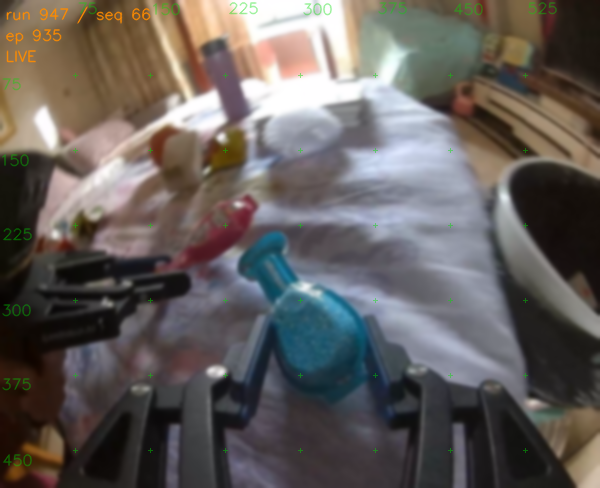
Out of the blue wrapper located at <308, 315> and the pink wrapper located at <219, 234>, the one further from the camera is the pink wrapper.
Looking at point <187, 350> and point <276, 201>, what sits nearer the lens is point <187, 350>.
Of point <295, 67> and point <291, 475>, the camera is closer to point <291, 475>.
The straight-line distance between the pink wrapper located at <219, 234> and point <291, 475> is 139mm.
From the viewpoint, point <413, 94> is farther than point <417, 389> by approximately 1217mm.
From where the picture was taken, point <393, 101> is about 334mm away.
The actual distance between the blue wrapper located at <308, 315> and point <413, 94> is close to 1634mm.
